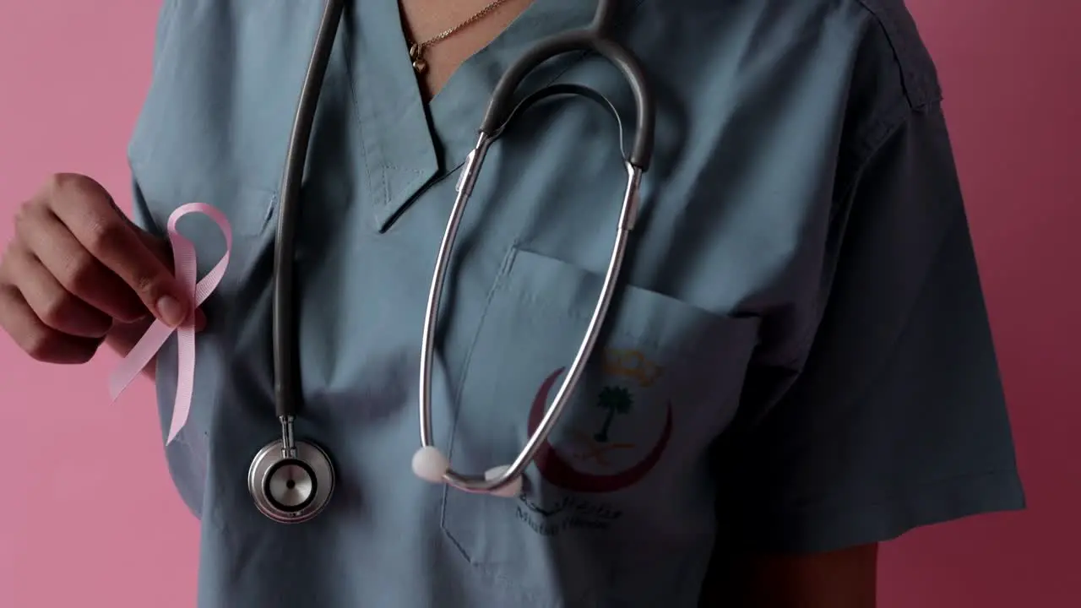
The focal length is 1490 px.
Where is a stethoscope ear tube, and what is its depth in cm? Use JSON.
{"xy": [465, 184], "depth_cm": 74.2}
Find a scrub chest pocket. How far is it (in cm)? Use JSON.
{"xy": [601, 434], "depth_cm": 74.3}
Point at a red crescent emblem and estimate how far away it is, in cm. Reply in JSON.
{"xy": [576, 476], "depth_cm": 74.9}
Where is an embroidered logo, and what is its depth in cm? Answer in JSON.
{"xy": [598, 446], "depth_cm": 74.4}
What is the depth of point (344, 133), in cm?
80.7
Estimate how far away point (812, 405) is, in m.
0.821
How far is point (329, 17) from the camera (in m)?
0.796
